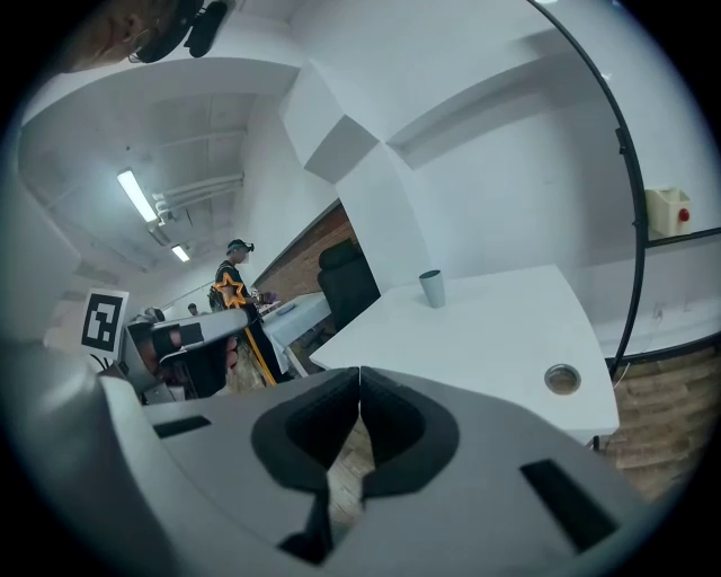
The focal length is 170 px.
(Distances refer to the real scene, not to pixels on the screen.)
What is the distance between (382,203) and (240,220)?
3320 mm

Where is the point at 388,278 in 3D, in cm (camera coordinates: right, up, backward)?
(15.8, 4.6, -98.6)

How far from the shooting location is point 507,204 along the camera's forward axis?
1.864ft

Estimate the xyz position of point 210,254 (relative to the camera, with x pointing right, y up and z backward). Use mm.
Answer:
(-4680, 1016, -4217)

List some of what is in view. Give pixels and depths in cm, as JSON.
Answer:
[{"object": "small tapered cup", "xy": [433, 289], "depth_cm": 53.7}]

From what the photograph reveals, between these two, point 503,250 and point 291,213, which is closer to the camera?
point 503,250

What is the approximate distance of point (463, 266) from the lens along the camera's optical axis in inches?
32.93

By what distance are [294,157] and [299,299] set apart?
1604mm

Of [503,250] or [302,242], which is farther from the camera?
[302,242]

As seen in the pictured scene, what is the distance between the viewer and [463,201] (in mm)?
693

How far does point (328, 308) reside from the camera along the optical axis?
1.54 meters

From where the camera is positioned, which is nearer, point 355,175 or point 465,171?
point 465,171

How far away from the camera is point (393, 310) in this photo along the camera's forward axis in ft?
2.28

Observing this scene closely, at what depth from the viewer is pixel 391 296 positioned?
2.770ft

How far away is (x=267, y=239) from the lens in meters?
2.17

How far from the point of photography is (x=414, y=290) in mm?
808

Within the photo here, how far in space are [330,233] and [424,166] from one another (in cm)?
94.7

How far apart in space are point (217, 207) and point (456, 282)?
14.365 ft
